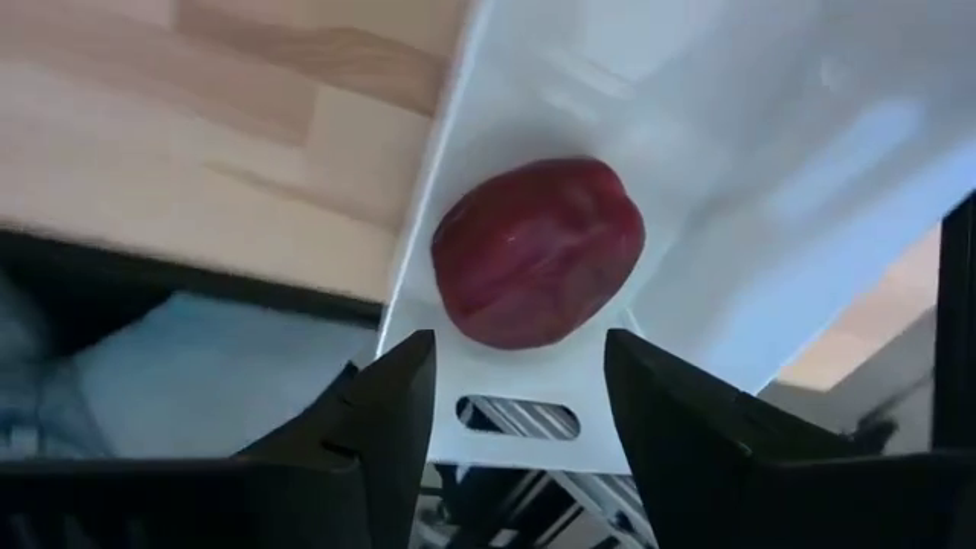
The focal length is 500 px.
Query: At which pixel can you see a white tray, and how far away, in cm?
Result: (x=732, y=183), 21.3 cm
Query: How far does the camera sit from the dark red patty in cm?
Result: 17.7 cm.
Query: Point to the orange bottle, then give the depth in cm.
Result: I'd need a view that shows the orange bottle, and this one doesn't.
